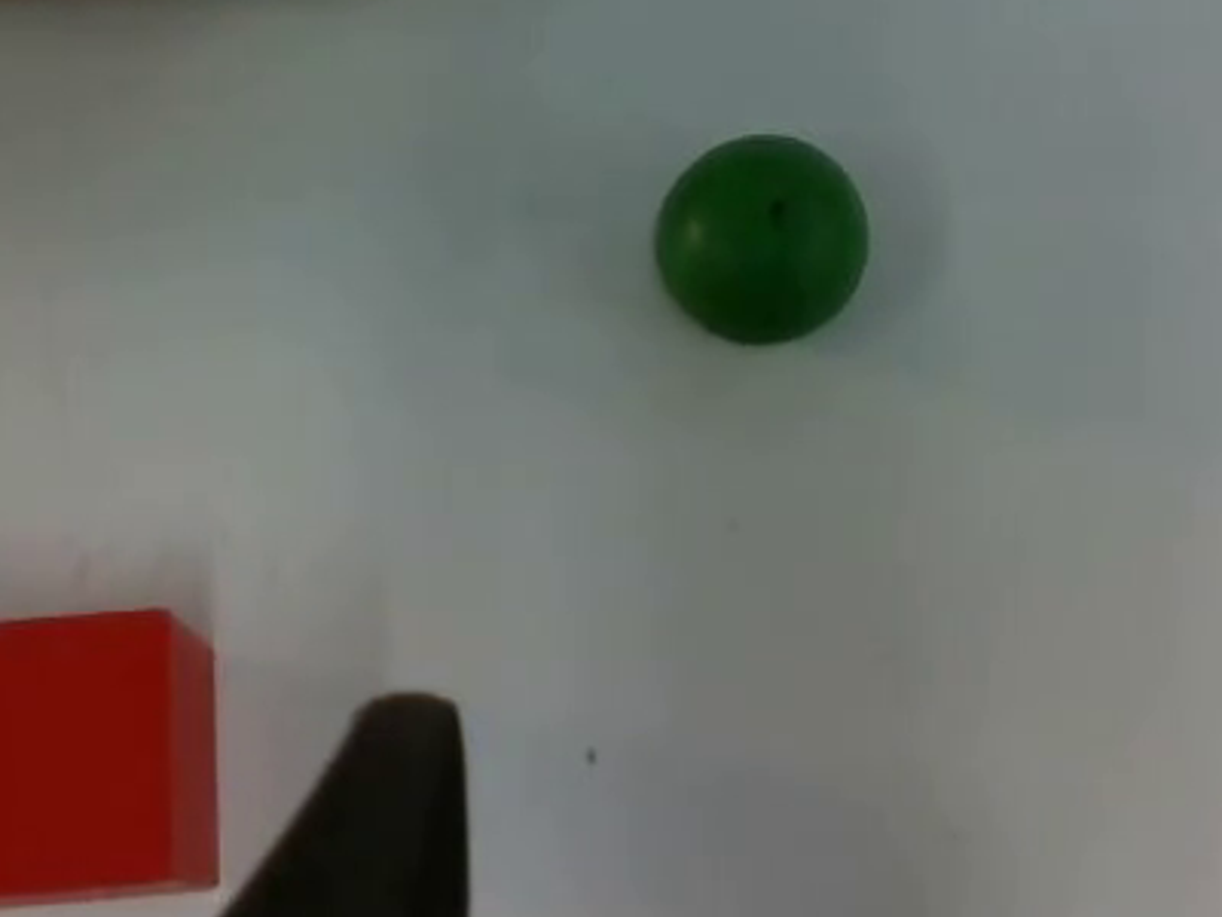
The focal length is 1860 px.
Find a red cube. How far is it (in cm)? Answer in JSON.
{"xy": [56, 753], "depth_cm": 33.0}
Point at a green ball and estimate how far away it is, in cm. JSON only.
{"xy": [765, 239], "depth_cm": 37.8}
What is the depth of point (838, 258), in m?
0.380
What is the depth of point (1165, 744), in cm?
37.8
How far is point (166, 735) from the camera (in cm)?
33.2
